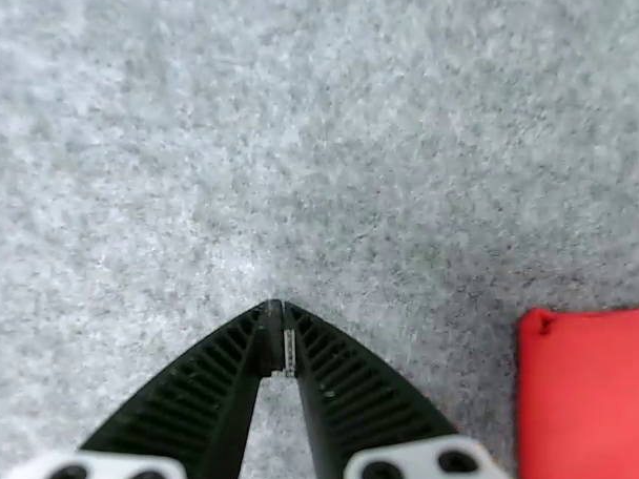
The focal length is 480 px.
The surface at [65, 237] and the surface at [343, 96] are eight centimetres apart.
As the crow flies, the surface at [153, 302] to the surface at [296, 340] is four centimetres.
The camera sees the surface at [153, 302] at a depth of twelve centimetres.
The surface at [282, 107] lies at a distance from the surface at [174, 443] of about seven centimetres.
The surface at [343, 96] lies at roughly eleven centimetres from the camera.
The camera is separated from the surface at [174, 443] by eight centimetres.
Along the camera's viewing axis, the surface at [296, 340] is eleven centimetres out.
